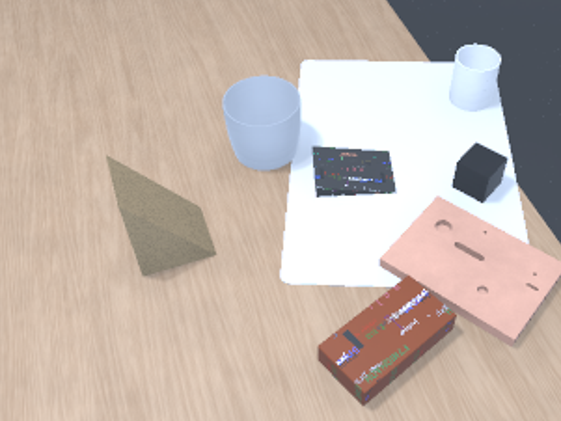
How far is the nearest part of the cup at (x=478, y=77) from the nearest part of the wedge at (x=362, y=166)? 6.4 inches
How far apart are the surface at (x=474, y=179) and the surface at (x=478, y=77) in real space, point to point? 7.9 inches
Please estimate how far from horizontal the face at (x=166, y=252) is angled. 90°
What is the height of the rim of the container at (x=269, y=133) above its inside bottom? 3.9 inches
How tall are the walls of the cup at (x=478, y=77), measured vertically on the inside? 3.2 inches
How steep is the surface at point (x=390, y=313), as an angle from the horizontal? 0°
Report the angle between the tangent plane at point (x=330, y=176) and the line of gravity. 81°
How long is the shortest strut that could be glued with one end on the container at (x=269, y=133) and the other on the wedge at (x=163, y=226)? 4.1 inches
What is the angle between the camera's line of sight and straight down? 41°
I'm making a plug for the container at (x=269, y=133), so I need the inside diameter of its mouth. 4.5 inches
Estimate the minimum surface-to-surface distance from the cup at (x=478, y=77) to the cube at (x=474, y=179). 5.3 inches
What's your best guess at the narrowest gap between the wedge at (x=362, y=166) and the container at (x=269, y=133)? 0.9 inches
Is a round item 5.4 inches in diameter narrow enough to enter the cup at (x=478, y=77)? no
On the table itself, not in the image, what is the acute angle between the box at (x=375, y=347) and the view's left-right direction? 39°
